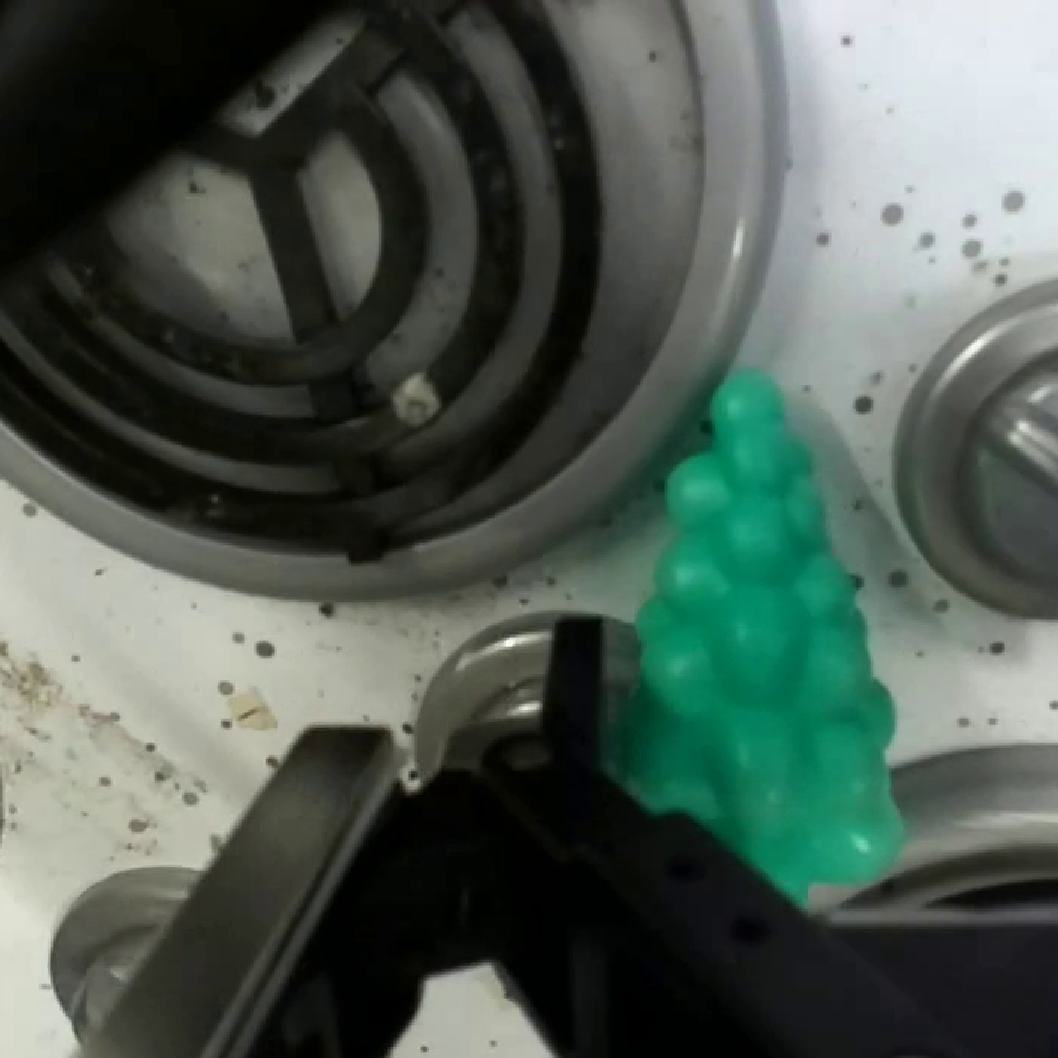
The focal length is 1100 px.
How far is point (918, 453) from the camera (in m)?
0.160
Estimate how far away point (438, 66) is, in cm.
14.0
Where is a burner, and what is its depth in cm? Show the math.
Location: (345, 438)
Opposite edges: (254, 92), (601, 510)
Size in pixels = sqrt((601 - 254)**2 + (510 - 92)**2) = 543 px
Real size ~ 7.3 cm
Depth = focal length * real size / size in pixels = 1100 * 7.3 / 543 = 14.8 cm
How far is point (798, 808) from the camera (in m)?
0.139
